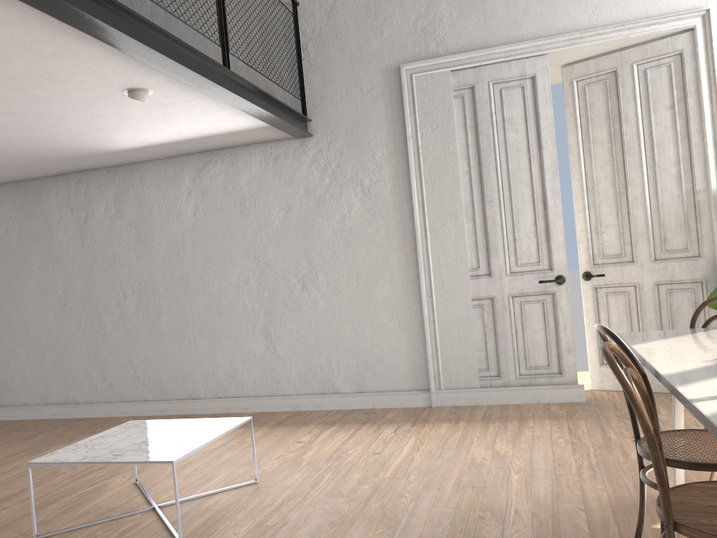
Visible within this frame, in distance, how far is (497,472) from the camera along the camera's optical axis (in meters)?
3.52

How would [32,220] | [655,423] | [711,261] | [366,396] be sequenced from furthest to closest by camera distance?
[32,220] → [366,396] → [711,261] → [655,423]

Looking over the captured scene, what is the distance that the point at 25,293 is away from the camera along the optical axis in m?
6.51

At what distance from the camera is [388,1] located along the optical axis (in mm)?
5411

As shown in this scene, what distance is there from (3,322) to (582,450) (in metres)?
5.84

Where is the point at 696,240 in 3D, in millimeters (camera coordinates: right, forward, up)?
(2622, 4861, 219)

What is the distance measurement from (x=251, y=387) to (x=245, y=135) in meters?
2.29

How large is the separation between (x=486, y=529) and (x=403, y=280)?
2.84 meters

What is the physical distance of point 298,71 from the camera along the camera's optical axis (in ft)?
18.0

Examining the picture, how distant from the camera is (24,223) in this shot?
6.49 meters

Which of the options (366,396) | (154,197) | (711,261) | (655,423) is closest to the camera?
(655,423)

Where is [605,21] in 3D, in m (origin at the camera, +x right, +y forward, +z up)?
(1.94, 4.94, 1.94)

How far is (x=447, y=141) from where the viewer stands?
5293 mm

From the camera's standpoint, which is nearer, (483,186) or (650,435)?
(650,435)

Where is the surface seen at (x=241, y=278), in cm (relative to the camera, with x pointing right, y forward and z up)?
(-109, 583, -9)

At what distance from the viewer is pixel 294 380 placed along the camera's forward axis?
5712mm

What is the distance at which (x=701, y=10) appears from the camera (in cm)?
472

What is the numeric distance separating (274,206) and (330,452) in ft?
7.93

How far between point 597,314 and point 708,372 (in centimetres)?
352

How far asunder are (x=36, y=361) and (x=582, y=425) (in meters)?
5.34

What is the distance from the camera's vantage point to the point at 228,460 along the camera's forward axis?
4275 mm

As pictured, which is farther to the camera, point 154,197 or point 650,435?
point 154,197
